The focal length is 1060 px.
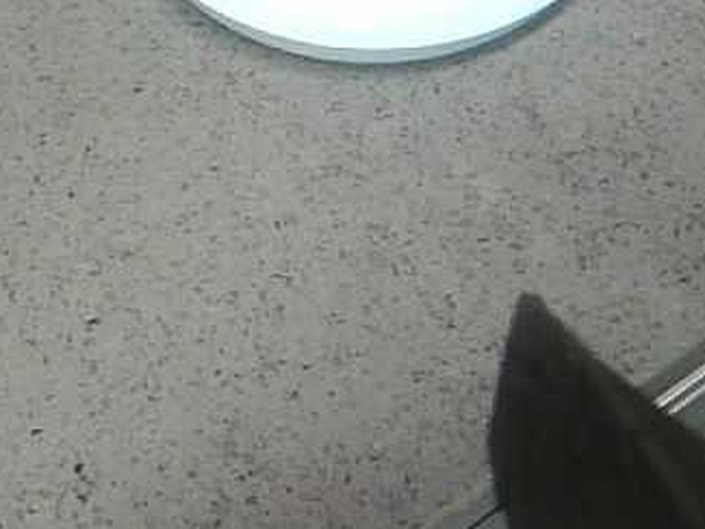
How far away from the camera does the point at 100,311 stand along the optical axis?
0.304 m

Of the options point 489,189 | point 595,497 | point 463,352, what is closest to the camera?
point 595,497

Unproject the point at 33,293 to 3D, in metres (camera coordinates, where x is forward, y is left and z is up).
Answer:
(0.305, 0.093, -0.009)

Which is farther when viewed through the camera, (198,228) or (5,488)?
(198,228)

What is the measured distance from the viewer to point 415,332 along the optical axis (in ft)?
1.009

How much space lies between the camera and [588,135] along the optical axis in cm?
34.0

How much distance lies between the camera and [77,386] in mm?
294

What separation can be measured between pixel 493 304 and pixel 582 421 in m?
0.213

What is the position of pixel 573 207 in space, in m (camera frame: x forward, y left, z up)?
(0.328, -0.066, 0.018)

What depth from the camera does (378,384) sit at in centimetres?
30.0

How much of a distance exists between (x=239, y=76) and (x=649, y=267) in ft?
0.452

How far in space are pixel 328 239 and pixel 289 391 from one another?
4.8 cm

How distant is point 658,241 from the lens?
0.325 meters

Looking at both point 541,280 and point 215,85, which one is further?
point 215,85

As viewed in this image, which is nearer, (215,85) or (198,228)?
(198,228)

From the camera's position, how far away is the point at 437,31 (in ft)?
1.145

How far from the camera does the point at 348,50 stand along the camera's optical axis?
33.0 cm

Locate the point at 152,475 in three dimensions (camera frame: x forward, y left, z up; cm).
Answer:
(28.5, 5.3, -5.6)

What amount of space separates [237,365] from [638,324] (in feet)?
0.370

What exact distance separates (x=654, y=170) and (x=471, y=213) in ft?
0.191

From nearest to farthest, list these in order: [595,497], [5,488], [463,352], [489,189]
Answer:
1. [595,497]
2. [5,488]
3. [463,352]
4. [489,189]

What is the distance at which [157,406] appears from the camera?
293mm

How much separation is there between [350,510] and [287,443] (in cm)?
2.4
